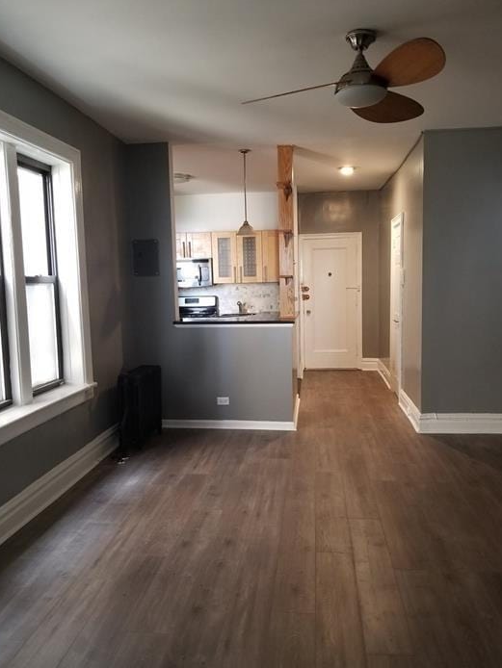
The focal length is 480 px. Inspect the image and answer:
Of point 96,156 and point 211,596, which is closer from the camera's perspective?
point 211,596

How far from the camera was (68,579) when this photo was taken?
2.23 meters

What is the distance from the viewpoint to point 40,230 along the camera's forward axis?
3.36 m

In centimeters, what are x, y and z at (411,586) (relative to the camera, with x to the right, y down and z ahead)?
(71, 112, 213)

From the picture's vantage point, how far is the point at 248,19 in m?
2.31

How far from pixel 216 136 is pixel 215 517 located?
303 cm

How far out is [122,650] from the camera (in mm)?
1791

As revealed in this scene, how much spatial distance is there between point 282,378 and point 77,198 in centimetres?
224

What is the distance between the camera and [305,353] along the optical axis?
7178 millimetres

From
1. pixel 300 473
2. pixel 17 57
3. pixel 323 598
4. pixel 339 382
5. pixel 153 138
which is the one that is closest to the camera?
pixel 323 598

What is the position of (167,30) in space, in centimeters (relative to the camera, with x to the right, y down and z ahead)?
(-41, -150, 240)

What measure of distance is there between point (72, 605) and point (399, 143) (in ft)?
14.1

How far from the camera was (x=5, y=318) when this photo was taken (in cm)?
281

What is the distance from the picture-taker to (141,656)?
1.76 m

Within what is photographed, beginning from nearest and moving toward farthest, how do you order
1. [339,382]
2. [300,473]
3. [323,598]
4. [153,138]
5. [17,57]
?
[323,598] → [17,57] → [300,473] → [153,138] → [339,382]

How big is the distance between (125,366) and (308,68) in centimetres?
282

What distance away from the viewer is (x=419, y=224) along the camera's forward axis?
4.29 metres

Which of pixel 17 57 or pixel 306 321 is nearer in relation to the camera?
pixel 17 57

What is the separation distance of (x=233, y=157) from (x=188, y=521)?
3510mm

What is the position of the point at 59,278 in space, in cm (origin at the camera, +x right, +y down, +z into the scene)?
(-137, -40, 347)

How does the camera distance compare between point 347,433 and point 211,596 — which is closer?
point 211,596

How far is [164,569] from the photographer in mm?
2290

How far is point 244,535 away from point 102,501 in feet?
3.30
